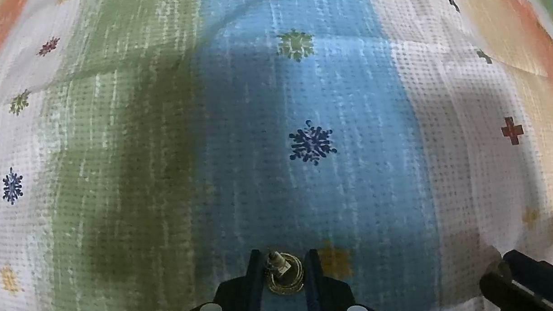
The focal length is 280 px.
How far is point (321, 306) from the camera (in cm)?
8.0
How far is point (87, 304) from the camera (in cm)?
10.4
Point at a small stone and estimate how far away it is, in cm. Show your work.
Location: (284, 277)
Edge pixels: (284, 295), (286, 253)
Size in pixels = √((286 - 284)² + (295 - 253)²) = 42 px
Real size ≈ 1.9 cm
Depth = focal length · real size / size in pixels = 280 · 1.9 / 42 = 12.7 cm
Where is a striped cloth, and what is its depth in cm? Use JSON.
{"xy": [306, 84], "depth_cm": 13.7}
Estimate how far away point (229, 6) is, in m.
0.147
